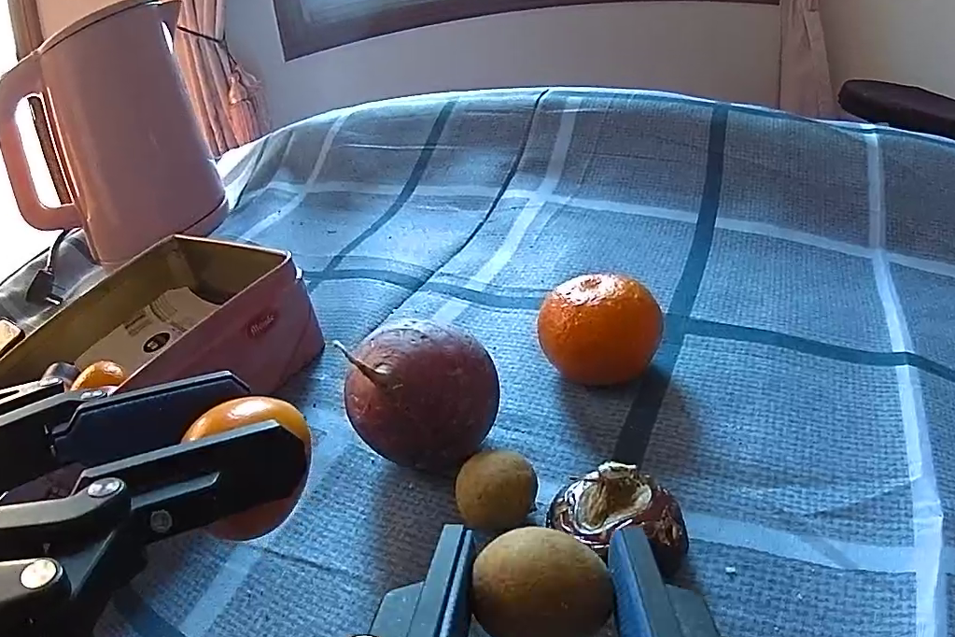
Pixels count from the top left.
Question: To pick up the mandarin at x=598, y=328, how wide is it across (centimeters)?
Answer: 4.7

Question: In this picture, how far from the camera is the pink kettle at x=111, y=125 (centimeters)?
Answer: 33.1

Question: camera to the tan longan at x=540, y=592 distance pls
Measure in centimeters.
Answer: 10.2

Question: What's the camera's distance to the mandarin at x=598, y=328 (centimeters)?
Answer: 20.5

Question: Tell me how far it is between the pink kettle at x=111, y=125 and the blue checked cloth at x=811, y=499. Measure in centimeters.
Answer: 52.8

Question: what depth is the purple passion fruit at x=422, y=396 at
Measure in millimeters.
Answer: 169

